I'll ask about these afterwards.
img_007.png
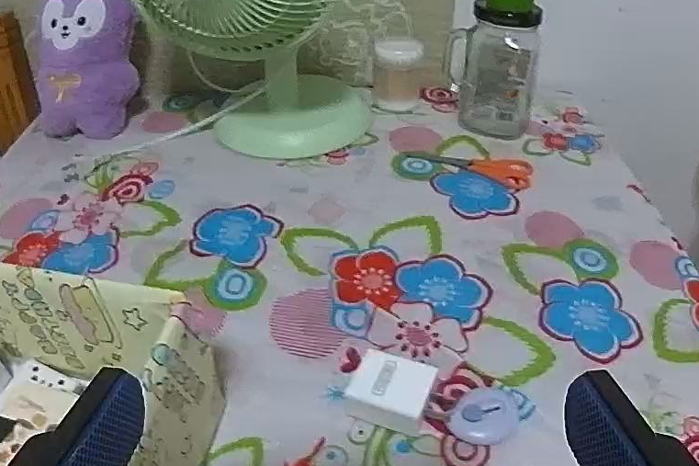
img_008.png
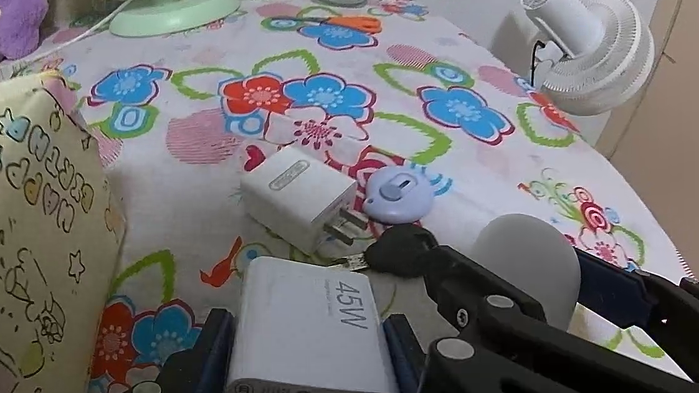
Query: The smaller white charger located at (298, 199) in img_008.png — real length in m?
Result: Around 0.064 metres
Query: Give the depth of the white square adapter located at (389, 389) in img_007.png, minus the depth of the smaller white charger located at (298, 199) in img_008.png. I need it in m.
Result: 0.134 metres
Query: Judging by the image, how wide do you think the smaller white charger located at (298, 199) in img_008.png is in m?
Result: Around 0.043 metres
